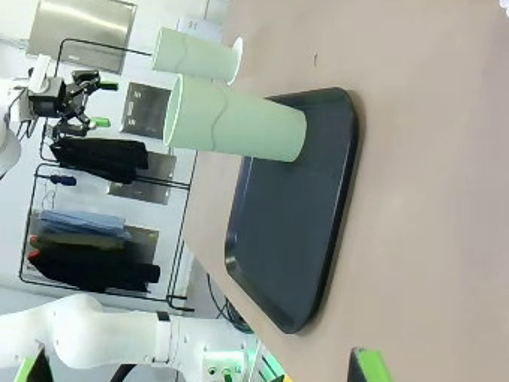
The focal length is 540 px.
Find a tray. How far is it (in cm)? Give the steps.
Position in the image: (291, 214)
Edges: (266, 313), (315, 90)
Size in the image = √((315 − 266)² + (313 − 90)²) = 228 px
Actual size ≈ 26.6 cm
Depth = focal length × actual size ÷ size in the image = 540 × 26.6 ÷ 228 = 63.0 cm
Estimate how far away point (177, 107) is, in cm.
63.8
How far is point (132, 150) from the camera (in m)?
4.120
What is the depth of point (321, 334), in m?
0.515
